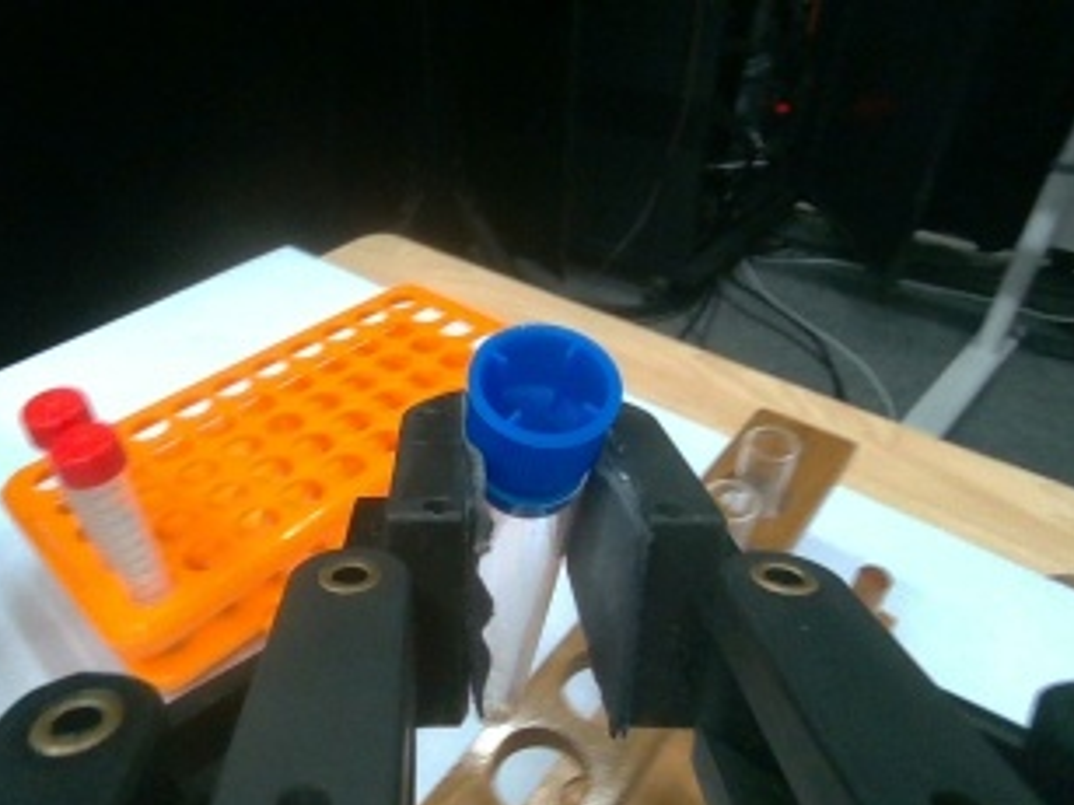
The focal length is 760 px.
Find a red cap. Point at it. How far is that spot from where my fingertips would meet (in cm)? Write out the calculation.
Where the fingertips would meet: at (506, 463), depth ≈ 11.2 cm
Red cap: at (89, 463), depth ≈ 22.2 cm
Forward = object depth − fingertip depth = 22.2 − 11.2 = 11.0 cm
Right of the fingertips ≈ -11.4 cm
Down from the fingertips ≈ 0.7 cm
Total distance = √(forward² + right² + down²) = √(11.0² + (-11.4)² + 0.7²) = 15.9 cm
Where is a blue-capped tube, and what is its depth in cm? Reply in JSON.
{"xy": [543, 376], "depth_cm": 7.5}
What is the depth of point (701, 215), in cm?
161.8
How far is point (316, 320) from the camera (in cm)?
51.9
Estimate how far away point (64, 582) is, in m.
0.283
